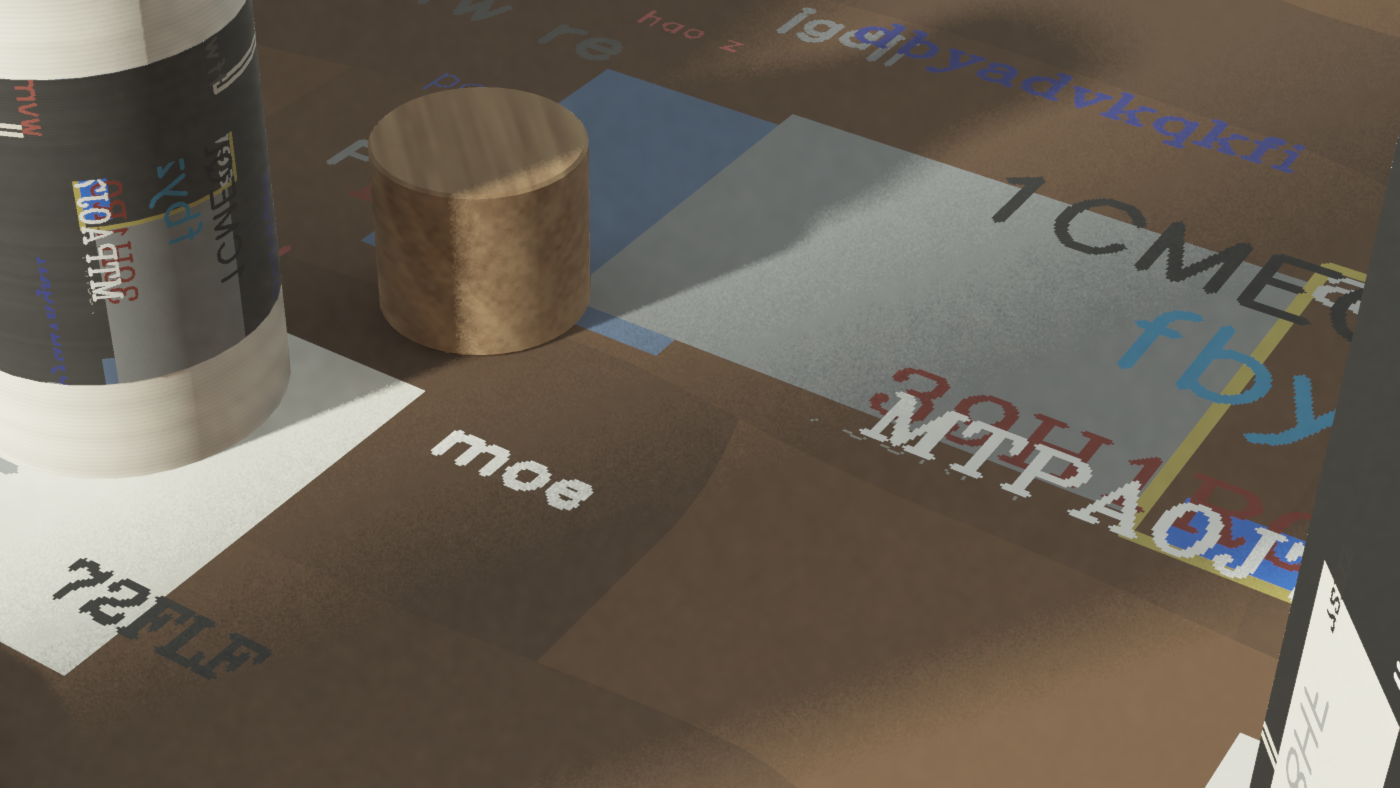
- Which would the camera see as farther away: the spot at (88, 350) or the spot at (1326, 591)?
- That would be the spot at (88, 350).
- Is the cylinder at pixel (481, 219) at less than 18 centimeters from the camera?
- No
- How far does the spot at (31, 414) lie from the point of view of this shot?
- Around 29.2 centimeters.
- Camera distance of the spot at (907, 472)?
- Approximately 30.0 centimeters.
